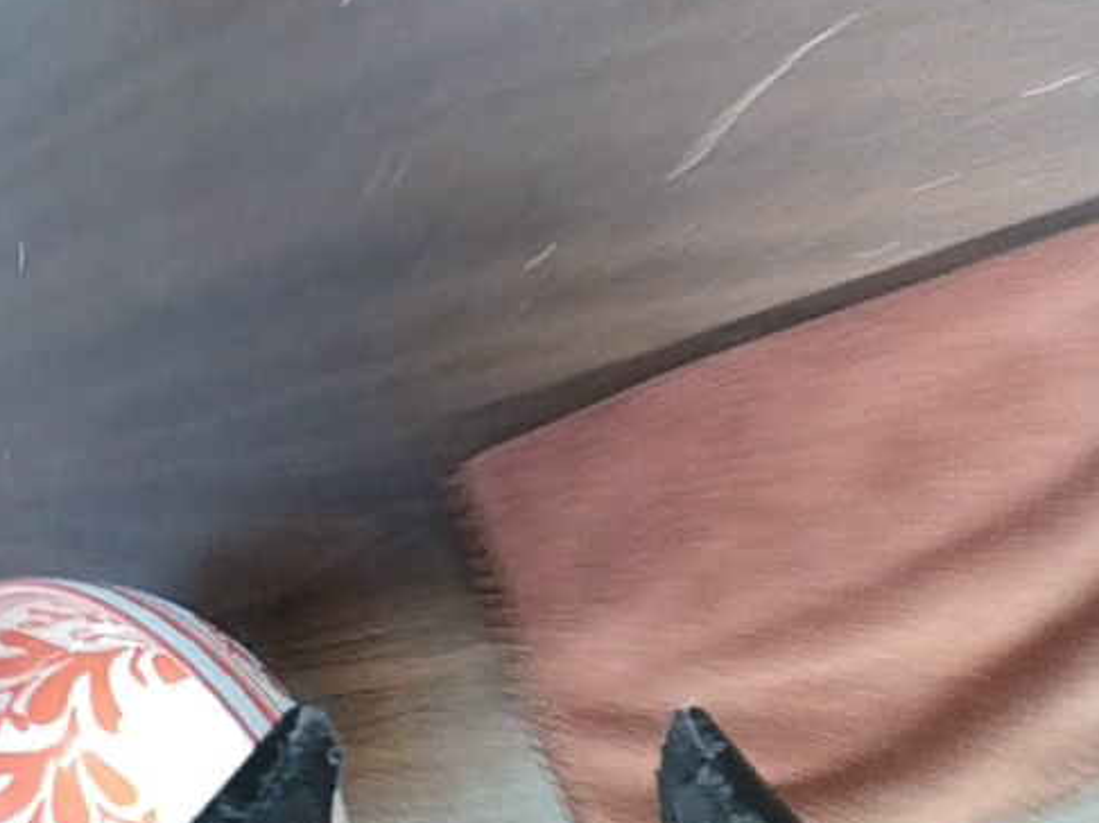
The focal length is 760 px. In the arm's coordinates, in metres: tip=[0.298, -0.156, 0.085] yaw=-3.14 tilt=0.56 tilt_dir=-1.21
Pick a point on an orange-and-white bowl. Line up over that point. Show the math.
Orange-and-white bowl: pixel (91, 711)
Where the gripper would land: (563, 618)
Offset right in the image ≈ -0.122 m
Offset up in the image ≈ -0.036 m
Image right, in the arm's axes = (cos(yaw), sin(yaw)) = (cos(-3.14), sin(-3.14)) = (-1.000, -0.002)
Image up, in the arm's axes = (-sin(yaw), cos(yaw)) = (0.002, -1.000)
Move = offset right × image right + offset up × image up = -0.122 × (-1.000, -0.002) + (-0.036) × (0.002, -1.000) = (0.122, 0.036) m
Target = tip + move = (0.298, -0.156) + (0.122, 0.036) = (0.420, -0.120) m
Distance to move = √(0.122² + 0.036²) = 0.127 m
Lined up before the move (within 0.02 m)? 0.127 ≥ 0.02, so no
